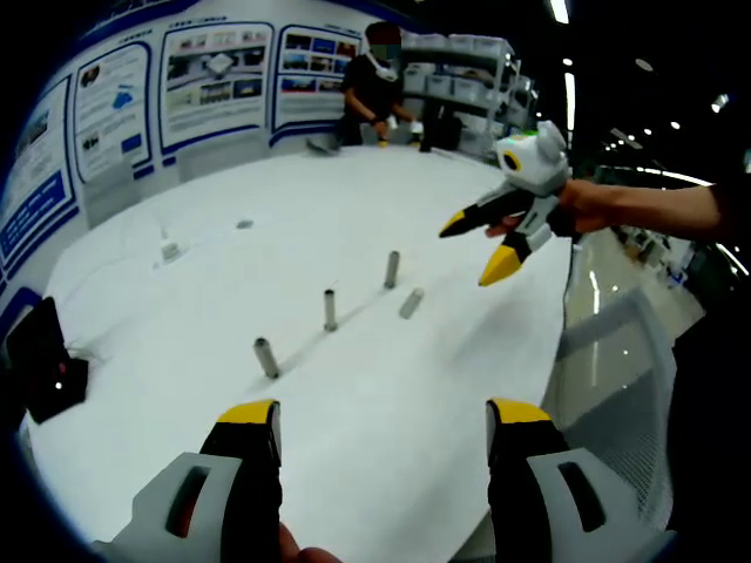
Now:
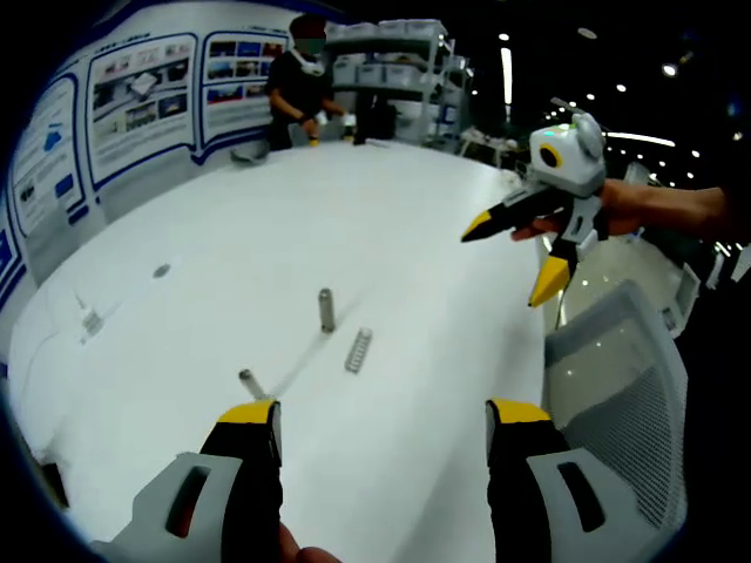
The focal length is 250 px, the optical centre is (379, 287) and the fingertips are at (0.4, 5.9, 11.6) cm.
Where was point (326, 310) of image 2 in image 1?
[393, 266]
